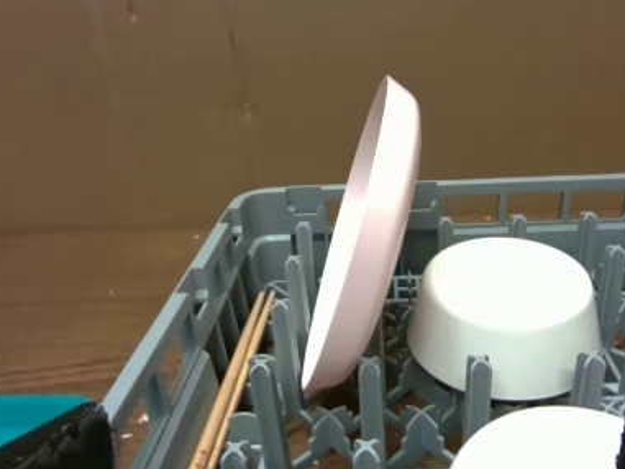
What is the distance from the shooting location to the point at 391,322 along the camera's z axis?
41.4 centimetres

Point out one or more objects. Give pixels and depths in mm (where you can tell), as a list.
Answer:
- plate (368,227): 225 mm
- grey rack (173,355)

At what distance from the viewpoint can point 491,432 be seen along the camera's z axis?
0.199m

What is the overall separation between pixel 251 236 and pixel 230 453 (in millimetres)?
256

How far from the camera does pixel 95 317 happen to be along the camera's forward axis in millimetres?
493

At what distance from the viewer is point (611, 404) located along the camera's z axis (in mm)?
297

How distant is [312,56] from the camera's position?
1.836 feet

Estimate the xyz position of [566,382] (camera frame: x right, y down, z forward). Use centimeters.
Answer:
(13.6, 7.9, 27.0)

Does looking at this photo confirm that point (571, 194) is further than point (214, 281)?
Yes

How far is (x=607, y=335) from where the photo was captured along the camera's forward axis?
1.129ft

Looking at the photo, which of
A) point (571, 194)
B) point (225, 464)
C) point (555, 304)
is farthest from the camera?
point (571, 194)

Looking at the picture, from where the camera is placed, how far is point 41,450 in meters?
0.079

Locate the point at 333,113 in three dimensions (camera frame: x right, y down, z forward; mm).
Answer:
(25, -131, 582)

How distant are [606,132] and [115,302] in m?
0.533

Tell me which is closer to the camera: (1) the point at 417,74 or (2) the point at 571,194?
(2) the point at 571,194

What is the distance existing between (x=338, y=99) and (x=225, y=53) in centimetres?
12.7

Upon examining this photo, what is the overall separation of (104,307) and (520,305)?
0.380 meters

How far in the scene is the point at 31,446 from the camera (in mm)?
78
